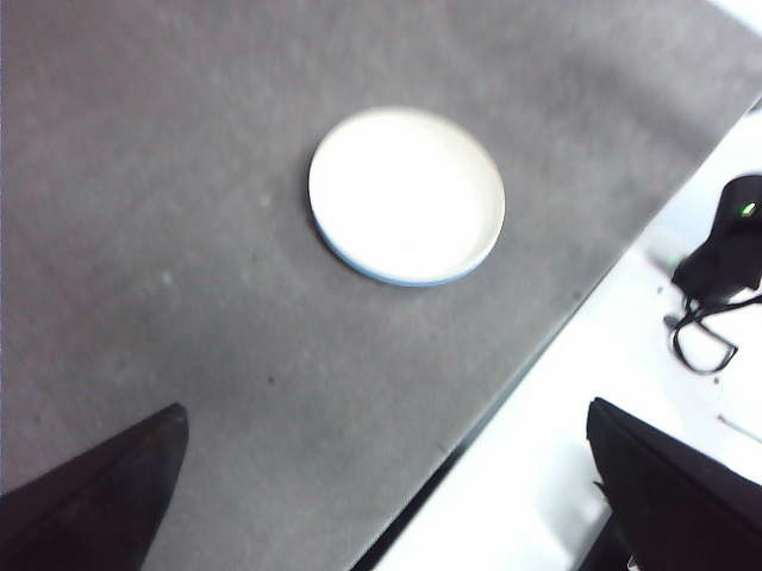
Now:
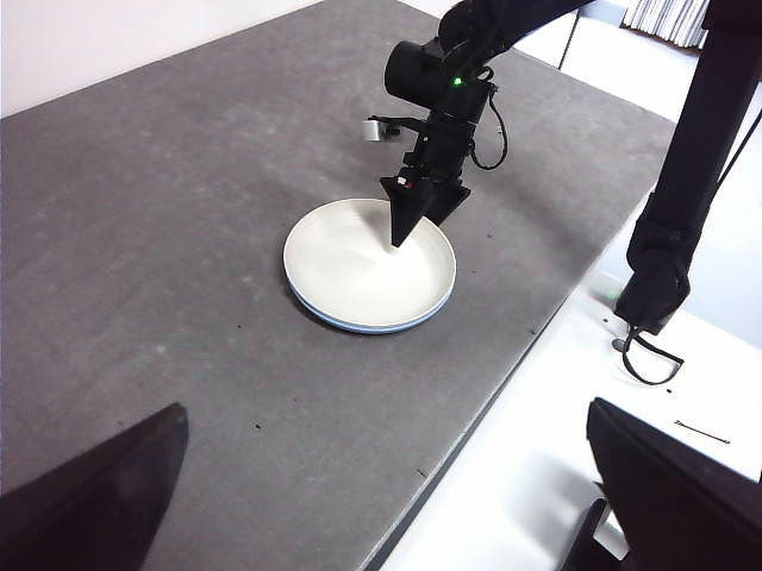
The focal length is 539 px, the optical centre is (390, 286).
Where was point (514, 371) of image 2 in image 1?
[552, 340]
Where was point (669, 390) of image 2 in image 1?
[717, 380]
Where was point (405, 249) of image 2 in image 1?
[450, 179]
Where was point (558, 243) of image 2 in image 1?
[621, 188]
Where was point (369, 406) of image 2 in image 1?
[392, 367]
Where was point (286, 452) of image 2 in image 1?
[299, 412]
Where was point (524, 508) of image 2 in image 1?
[545, 496]
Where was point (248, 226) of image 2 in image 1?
[268, 132]
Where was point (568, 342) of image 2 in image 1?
[615, 312]
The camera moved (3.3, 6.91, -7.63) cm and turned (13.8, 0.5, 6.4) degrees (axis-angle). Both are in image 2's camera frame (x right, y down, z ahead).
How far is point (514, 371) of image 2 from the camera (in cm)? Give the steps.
In image 1: (552, 340)
Lens distortion: small
Corrected for the turn = (552, 340) rotated by (-13.8, -0.5, -6.4) degrees = (568, 457)
Disparity in y = 457 − 371 = 86 px
Pixels from centre = 457 − 286 = 171 px
Depth = (focal length × move down − pixels from centre × move ahead) ÷ disparity = (539 × 6.91 − 171 × (-7.63)) ÷ 86 = (3724.49 − (-1304.73)) ÷ 86 = 5029.22 ÷ 86 = 58.5 cm
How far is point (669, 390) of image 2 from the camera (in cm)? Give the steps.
In image 1: (717, 380)
Lens distortion: small
Corrected for the turn = (717, 380) rotated by (-13.8, -0.5, -6.4) degrees = (748, 481)
Disparity in y = 481 − 390 = 91 px
Pixels from centre = 481 − 286 = 195 px
Depth = (focal length × move down − pixels from centre × move ahead) ÷ disparity = (539 × 6.91 − 195 × (-7.63)) ÷ 91 = (3724.49 − (-1487.85)) ÷ 91 = 5212.34 ÷ 91 = 57.3 cm
